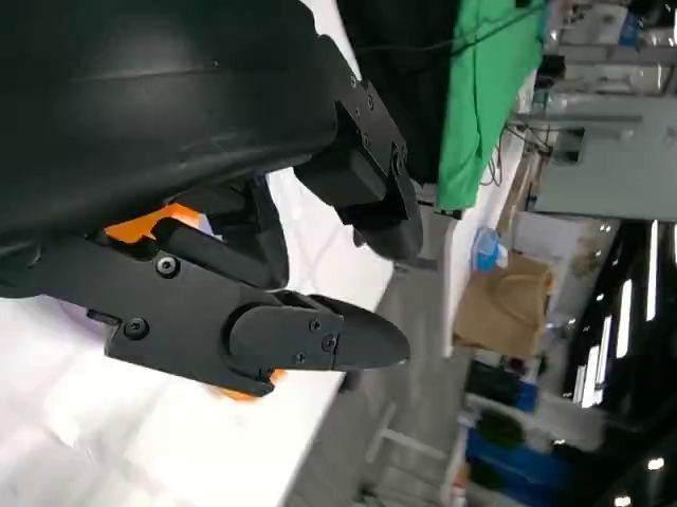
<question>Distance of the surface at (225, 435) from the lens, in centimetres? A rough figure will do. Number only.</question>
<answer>43</answer>
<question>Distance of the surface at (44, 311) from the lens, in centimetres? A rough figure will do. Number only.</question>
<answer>24</answer>
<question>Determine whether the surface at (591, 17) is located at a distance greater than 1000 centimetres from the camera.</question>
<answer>No.</answer>
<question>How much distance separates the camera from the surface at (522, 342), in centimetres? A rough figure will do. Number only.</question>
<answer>118</answer>
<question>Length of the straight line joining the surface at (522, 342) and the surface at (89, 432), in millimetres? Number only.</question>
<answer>1131</answer>
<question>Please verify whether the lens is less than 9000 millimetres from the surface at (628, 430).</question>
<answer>Yes.</answer>
